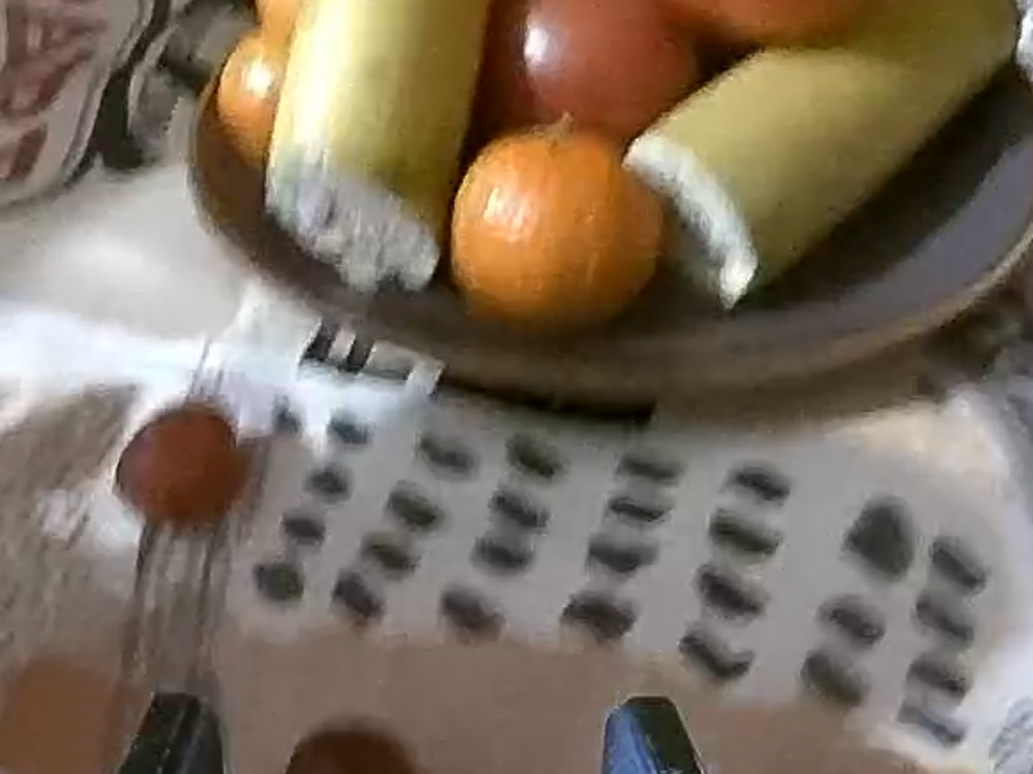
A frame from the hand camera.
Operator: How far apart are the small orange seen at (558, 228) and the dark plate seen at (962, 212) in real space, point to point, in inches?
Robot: Around 3.5 in, point to point.
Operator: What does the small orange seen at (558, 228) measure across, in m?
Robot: Close to 0.036 m.
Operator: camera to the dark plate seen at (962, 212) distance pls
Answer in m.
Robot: The dark plate seen at (962, 212) sits about 0.196 m away.
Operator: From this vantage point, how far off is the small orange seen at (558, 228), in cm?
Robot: Maybe 18.0 cm.
